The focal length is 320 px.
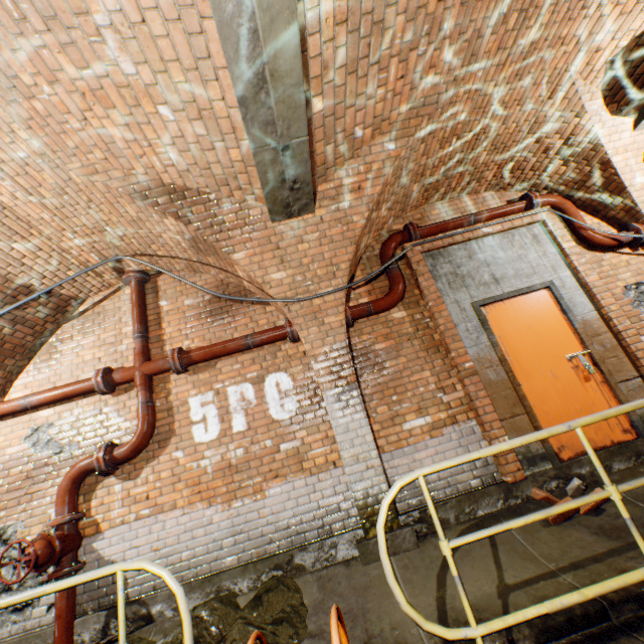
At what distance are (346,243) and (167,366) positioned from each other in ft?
9.57

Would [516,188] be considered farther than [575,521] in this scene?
Yes

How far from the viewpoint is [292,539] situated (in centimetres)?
369

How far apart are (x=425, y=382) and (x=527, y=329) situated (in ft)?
5.35

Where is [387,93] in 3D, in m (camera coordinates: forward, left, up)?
(3.28, -0.67, 2.33)

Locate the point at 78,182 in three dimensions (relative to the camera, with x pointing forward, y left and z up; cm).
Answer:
(335, 253, 145)

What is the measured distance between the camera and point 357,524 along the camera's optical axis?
3717mm

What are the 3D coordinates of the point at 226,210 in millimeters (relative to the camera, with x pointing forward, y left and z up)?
(3852, 1137, 1330)

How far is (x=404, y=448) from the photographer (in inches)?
157

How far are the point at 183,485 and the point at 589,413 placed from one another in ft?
16.7

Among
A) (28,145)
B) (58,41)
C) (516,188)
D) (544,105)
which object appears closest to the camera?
(58,41)

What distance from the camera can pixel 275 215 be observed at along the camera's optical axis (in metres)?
3.92

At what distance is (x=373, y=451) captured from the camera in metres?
3.82

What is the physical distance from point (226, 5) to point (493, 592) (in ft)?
15.7

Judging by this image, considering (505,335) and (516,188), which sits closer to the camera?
(505,335)

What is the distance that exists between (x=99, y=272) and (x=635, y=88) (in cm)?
740

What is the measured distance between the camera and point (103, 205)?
3666 millimetres

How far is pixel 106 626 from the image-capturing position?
133 inches

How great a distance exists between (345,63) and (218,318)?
3.40m

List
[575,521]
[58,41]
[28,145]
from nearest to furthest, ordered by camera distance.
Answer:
[58,41]
[28,145]
[575,521]

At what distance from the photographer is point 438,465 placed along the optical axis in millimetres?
1888

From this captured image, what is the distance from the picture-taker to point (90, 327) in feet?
15.7
